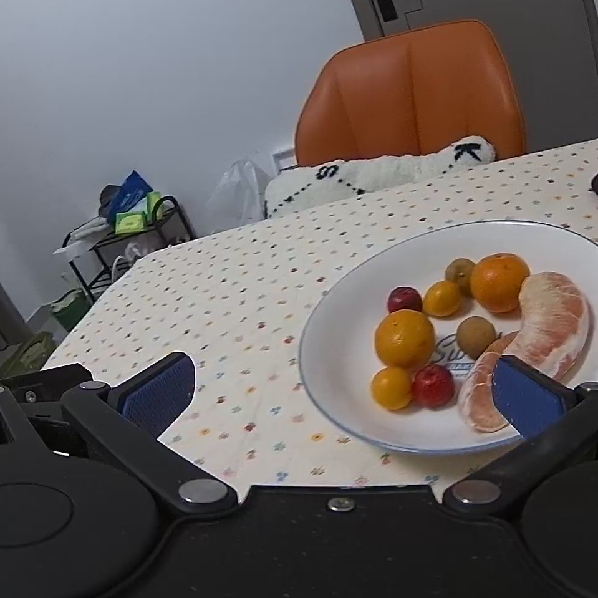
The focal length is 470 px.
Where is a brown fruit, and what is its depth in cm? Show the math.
Pixel: (474, 333)
Endpoints: (460, 349), (488, 320)
Size in the image = sqrt((488 - 460)^2 + (349 - 320)^2) = 40 px
True size: about 2.4 cm
Distance = focal length * true size / size in the image = 470 * 2.4 / 40 = 28.2 cm
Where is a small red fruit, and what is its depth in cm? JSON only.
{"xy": [433, 390], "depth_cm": 24.7}
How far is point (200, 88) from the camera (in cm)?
176.0
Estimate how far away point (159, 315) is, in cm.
48.2
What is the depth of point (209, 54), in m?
1.688
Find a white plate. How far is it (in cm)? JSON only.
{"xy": [339, 361], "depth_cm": 29.6}
